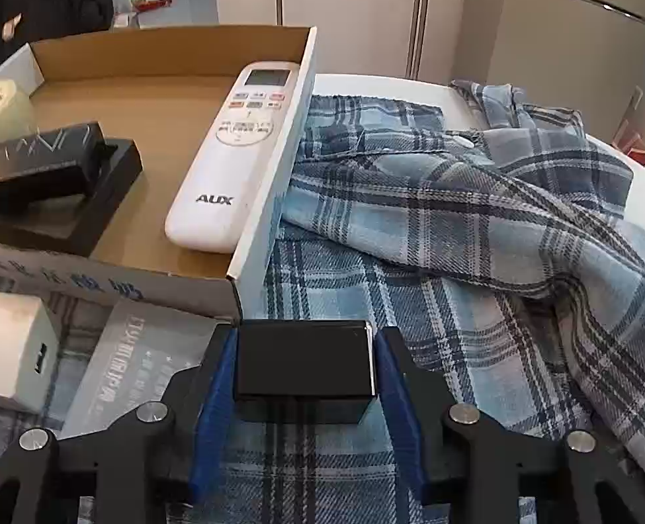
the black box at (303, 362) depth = 11 cm
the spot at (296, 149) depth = 20 cm
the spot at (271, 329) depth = 12 cm
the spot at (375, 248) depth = 17 cm
